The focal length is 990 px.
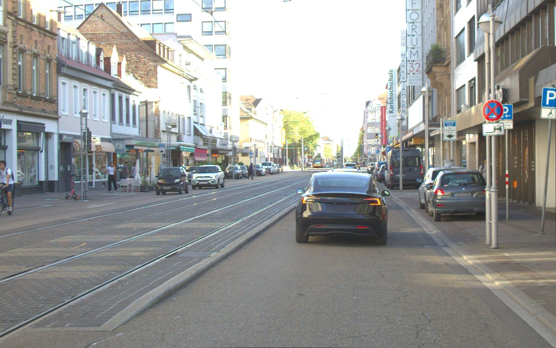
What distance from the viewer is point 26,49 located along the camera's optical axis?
165ft

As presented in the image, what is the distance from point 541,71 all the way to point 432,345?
18.8 m

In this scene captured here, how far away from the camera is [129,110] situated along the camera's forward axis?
73159 millimetres

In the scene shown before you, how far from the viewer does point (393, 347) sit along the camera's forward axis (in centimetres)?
870

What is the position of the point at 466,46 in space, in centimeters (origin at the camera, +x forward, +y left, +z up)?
(5990, -1148, 742)

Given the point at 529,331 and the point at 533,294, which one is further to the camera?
the point at 533,294

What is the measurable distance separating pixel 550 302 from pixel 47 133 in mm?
45412

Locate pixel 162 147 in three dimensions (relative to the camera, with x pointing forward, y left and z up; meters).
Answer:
(76.37, 8.71, 1.77)

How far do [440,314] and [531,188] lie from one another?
26677 mm

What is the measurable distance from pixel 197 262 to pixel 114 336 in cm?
678

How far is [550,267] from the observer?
15.7 metres

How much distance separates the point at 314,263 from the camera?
16.4 m

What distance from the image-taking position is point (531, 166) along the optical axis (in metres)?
36.3

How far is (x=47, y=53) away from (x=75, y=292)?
43.5m

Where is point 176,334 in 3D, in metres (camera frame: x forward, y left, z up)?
(9.16, 0.92, -1.50)

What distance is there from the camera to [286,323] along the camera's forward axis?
987 centimetres

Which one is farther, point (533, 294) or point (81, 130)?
point (81, 130)

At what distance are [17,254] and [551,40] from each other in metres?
21.0

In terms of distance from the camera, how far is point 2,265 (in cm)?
1531

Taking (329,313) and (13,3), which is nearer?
(329,313)

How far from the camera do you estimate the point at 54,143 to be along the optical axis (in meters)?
56.4

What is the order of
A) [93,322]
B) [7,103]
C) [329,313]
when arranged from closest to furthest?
[93,322] < [329,313] < [7,103]

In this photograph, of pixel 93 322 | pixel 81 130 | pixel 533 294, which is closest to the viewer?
pixel 93 322
